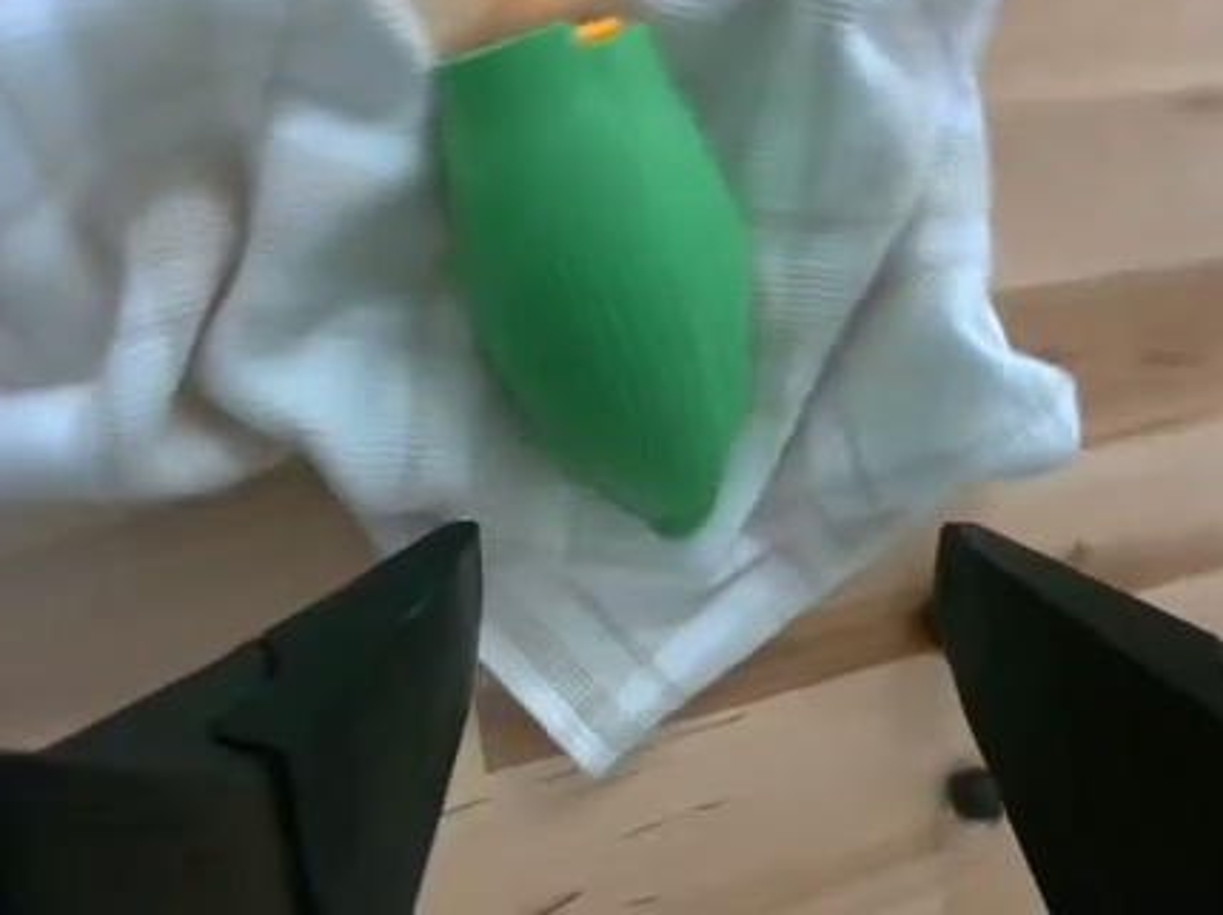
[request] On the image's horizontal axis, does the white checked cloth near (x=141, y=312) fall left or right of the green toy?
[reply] left
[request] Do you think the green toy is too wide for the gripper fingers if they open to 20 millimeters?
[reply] yes
